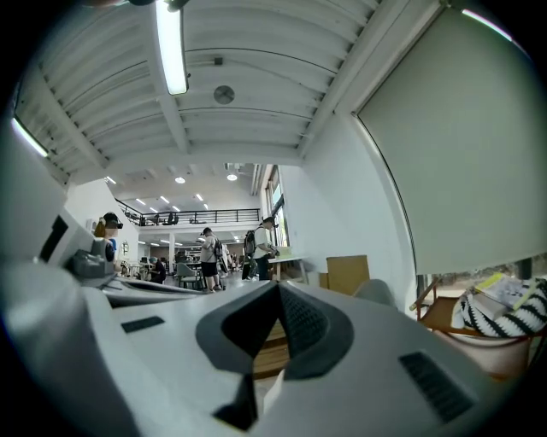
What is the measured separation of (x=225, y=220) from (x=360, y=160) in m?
4.623

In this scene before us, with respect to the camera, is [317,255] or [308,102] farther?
[317,255]

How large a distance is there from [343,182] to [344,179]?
37 mm

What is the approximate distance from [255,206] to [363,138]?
442.9 centimetres

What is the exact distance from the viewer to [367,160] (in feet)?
3.329

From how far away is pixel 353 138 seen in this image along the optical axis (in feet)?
3.682

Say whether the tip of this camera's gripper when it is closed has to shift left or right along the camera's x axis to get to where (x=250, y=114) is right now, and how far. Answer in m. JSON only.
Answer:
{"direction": "left", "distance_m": 0.375}

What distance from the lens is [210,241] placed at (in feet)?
9.659

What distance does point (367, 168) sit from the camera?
3.349 ft

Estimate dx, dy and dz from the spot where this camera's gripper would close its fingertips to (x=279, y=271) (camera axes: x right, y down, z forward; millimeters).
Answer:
(9, 702, 1657)

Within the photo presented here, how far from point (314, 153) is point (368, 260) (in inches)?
66.85

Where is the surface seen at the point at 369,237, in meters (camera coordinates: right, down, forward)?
(0.846, 0.173, 1.051)

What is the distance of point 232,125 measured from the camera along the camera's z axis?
61.07 inches

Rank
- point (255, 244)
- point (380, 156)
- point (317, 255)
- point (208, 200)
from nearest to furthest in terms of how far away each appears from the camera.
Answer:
point (380, 156) < point (317, 255) < point (255, 244) < point (208, 200)

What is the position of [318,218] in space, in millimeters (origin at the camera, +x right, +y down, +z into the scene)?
(599, -17, 1904)

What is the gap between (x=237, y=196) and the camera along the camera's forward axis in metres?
4.963

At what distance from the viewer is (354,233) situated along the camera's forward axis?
123.8 centimetres

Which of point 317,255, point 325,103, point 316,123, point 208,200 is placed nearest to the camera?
point 325,103

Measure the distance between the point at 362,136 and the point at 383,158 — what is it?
30.4 cm

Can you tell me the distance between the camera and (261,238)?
2.290 m

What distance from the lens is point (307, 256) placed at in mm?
2278

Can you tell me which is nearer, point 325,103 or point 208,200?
point 325,103

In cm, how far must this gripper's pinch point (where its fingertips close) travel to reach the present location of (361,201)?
132.7

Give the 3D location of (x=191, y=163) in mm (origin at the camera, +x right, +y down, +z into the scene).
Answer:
(-1440, -916, 1775)

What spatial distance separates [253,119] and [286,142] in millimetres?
733

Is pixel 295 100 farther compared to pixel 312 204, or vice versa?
pixel 312 204

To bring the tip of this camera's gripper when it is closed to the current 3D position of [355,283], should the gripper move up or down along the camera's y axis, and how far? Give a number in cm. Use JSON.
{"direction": "down", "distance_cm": 63.0}
